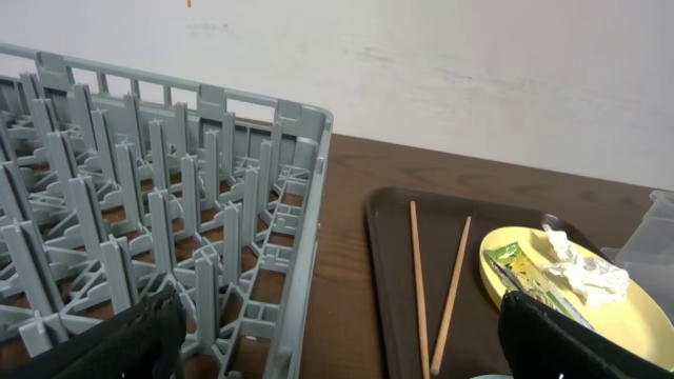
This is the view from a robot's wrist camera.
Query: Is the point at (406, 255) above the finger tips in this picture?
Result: Yes
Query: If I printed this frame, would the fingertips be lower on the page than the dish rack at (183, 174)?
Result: Yes
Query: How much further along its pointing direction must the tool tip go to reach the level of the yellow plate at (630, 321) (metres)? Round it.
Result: Around 0.18 metres
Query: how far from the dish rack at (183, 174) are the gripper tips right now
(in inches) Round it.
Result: Around 9 inches
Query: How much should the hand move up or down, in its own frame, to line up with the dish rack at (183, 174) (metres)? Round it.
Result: 0.04 metres down
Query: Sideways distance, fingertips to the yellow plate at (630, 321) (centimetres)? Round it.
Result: 29 centimetres right
